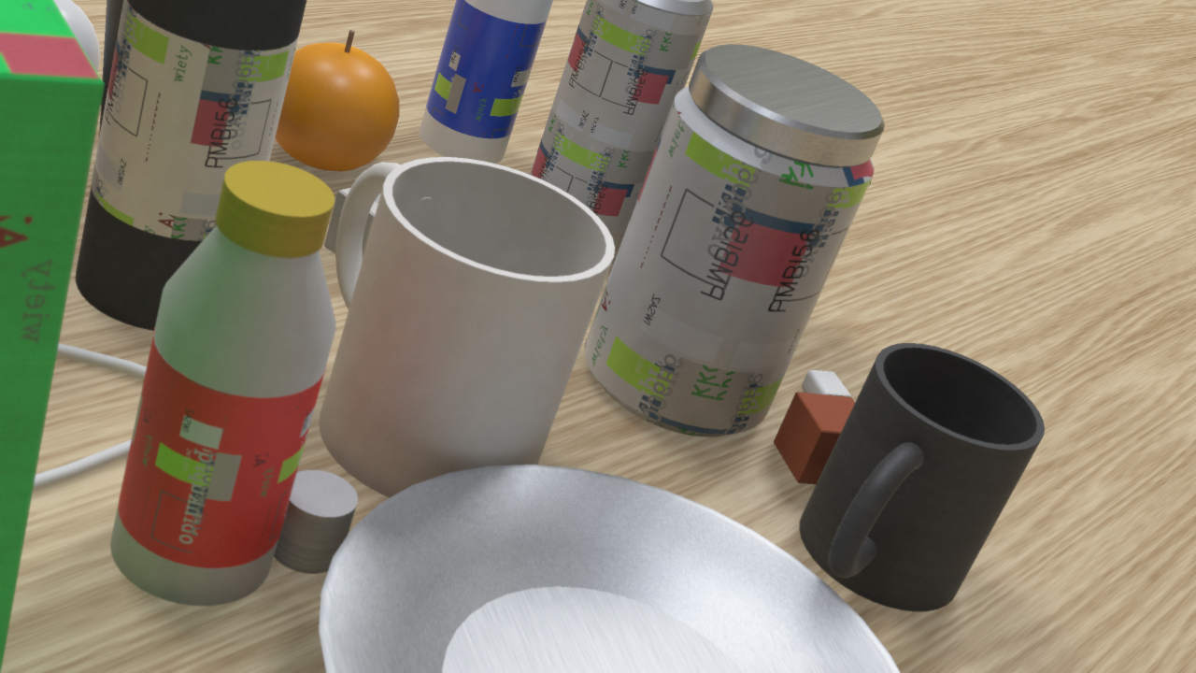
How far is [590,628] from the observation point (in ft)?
1.71

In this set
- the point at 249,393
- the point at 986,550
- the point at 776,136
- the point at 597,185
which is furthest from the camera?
the point at 597,185

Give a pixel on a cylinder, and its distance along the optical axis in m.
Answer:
(316, 522), 0.498 m

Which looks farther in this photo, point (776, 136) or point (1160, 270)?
point (1160, 270)

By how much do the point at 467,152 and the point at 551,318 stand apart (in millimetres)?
288

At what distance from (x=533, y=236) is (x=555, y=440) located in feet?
0.27

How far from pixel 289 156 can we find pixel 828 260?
0.881ft

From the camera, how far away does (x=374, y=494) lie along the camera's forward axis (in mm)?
552

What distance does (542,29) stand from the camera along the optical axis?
0.78m

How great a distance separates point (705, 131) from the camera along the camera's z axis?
59.4cm

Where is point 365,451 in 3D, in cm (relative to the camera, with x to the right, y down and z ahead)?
(-7.9, 3.9, 55.1)

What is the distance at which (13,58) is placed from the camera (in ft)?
0.99

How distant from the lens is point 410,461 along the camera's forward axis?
545 millimetres

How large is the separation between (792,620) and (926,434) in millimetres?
80

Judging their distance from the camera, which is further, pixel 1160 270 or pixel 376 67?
pixel 1160 270

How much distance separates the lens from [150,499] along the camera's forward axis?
46.5 centimetres

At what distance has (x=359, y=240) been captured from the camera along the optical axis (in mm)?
604

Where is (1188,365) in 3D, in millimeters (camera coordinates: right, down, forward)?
(318, 16, 868)
